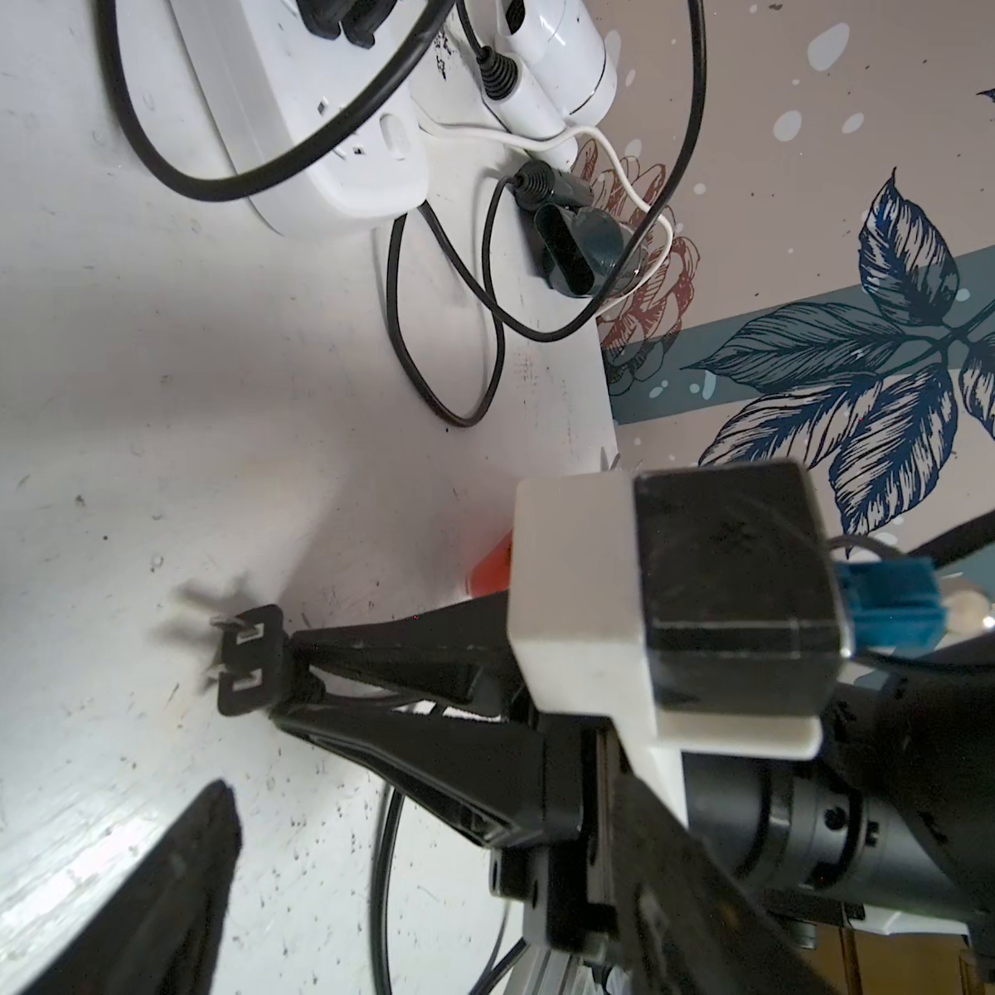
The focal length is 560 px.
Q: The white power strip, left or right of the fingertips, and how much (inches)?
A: left: 1.7 in
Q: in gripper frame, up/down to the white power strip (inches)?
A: up: 4.6 in
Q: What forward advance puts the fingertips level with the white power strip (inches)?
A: roughly 5.7 in
